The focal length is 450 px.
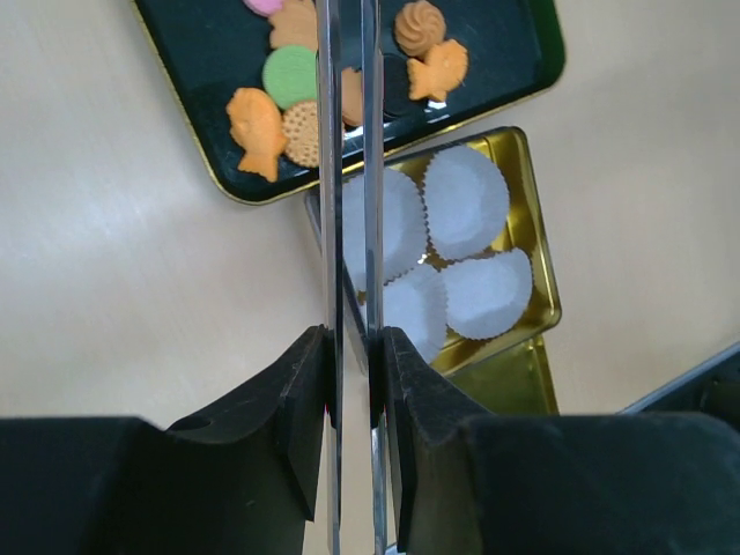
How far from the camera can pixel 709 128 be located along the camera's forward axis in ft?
1.584

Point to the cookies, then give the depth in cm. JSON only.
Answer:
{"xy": [289, 75], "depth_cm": 31.2}

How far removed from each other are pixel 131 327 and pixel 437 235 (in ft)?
0.803

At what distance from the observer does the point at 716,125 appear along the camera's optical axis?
0.485 meters

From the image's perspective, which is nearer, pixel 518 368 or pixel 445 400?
pixel 445 400

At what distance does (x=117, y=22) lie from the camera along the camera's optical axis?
0.289m

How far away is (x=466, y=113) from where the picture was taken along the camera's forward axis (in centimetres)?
37.6

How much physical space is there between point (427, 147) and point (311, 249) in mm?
126

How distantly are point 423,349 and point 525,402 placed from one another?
5.61 inches

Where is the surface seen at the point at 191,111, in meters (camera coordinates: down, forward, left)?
(-0.117, 0.304, 0.123)

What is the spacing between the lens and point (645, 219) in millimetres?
470

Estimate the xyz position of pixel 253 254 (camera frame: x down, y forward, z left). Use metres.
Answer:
(-0.022, 0.340, 0.090)

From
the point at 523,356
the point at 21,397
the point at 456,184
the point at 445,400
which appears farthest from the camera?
the point at 523,356

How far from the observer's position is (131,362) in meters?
0.321

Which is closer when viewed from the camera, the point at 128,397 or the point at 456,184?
the point at 128,397

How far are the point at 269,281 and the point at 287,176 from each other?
0.263 ft

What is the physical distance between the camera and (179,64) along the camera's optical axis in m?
0.302

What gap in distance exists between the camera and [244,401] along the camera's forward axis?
0.085 m
